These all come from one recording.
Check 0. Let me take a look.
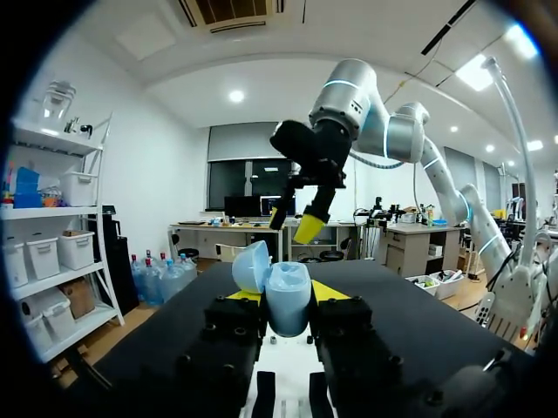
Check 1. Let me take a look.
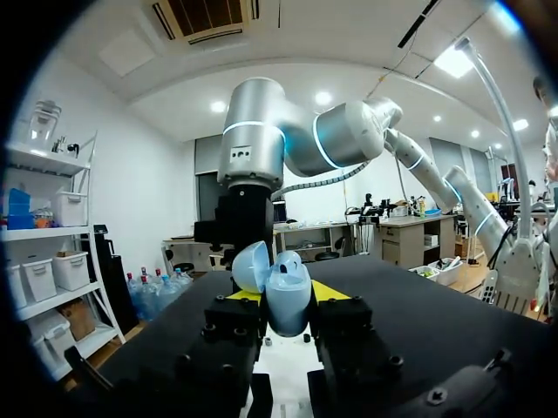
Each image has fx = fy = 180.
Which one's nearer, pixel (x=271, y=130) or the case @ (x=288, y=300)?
case @ (x=288, y=300)
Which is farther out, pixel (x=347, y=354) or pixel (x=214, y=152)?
pixel (x=214, y=152)
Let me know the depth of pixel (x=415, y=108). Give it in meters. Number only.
2.07
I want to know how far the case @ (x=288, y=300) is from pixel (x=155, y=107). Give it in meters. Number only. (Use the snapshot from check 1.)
2.65
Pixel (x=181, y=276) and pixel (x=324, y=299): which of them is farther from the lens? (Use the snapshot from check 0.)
pixel (x=181, y=276)
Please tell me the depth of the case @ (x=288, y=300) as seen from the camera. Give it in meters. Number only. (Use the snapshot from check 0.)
0.09
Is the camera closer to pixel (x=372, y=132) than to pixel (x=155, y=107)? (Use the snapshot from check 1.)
yes
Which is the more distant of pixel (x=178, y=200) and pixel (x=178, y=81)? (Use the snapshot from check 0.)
pixel (x=178, y=200)
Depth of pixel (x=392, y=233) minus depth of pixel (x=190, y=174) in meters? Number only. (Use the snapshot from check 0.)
-1.05
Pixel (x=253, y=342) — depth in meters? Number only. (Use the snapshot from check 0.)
0.06
